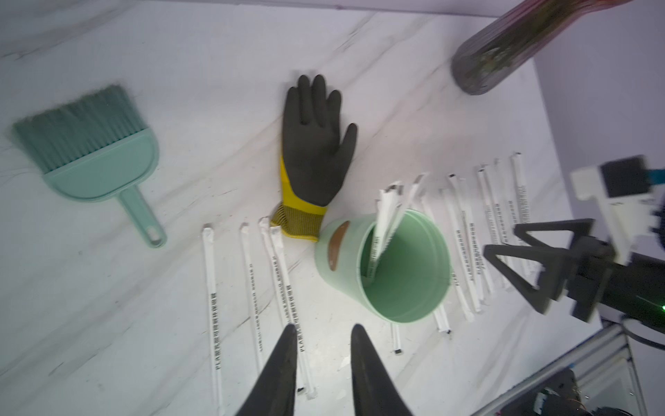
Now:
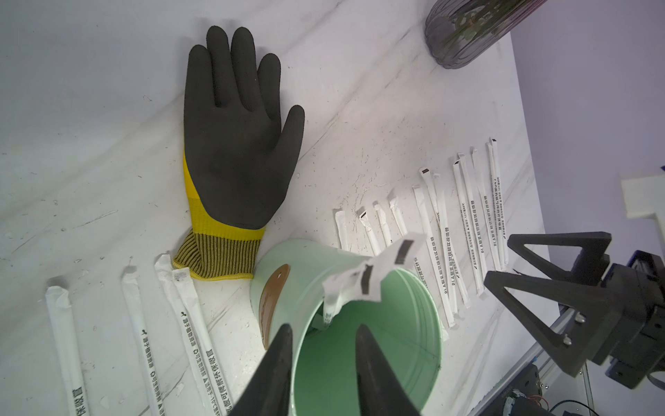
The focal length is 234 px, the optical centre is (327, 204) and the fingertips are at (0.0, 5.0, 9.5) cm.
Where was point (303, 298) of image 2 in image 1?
[355, 236]
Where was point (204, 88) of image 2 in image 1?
[294, 113]
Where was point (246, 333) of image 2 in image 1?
[311, 281]
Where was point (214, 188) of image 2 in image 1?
[297, 177]
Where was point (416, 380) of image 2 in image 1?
[433, 297]
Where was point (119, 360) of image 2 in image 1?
[235, 281]
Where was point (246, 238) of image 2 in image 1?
[314, 212]
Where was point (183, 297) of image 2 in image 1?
[275, 246]
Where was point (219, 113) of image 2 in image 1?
[303, 129]
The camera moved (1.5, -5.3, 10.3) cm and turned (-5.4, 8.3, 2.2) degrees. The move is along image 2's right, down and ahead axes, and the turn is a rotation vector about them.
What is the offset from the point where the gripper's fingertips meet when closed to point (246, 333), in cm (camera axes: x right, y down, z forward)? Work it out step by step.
Same point in image 1: (311, 281)
Lens distortion: small
With the camera's turn undone = (311, 281) rotated by (5.4, -8.3, -2.2) degrees = (280, 260)
Parallax in y = 260 - 333 = -73 px
Pixels from centre = 260 - 204 = 56 px
Depth = (focal length * move down - pixels from centre * move ahead) / parallax = (234 * (-5.3) - 56 * 10.3) / (-73) = (-1240.2 - 576.8) / (-73) = -1817 / (-73) = 24.9 cm
Right of the camera: about -8.6 cm
Down from the camera: about 12.8 cm
Offset = (right, down, depth) - fingertips = (-8.6, 12.8, 24.9) - (0.0, 5.0, 9.5) = (-8.6, 7.8, 15.4) cm
Between the fingers? no
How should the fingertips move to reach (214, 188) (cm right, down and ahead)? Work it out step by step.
Same point in image 1: (297, 177)
Lens distortion: small
With the camera's turn undone = (297, 177) rotated by (5.4, -8.3, -2.2) degrees = (259, 155)
Parallax in x = 259 - 214 = 45 px
Pixels from centre = 259 - 327 = -68 px
Depth = (focal length * move right - pixels from centre * move ahead) / parallax = (234 * 1.5 - (-68) * 10.3) / 45 = (351 - (-700.4)) / 45 = 1051.4 / 45 = 23.4 cm
Right of the camera = (x - centre x) * depth / focal length = (214 - 327) * 23.4 / 234 = -11.3 cm
Down from the camera = (y - centre y) * depth / focal length = (188 - 204) * 23.4 / 234 = -1.6 cm
Offset = (right, down, depth) - fingertips = (-11.3, -1.6, 23.4) - (0.0, 5.0, 9.5) = (-11.3, -6.6, 13.9) cm
Between the fingers? no
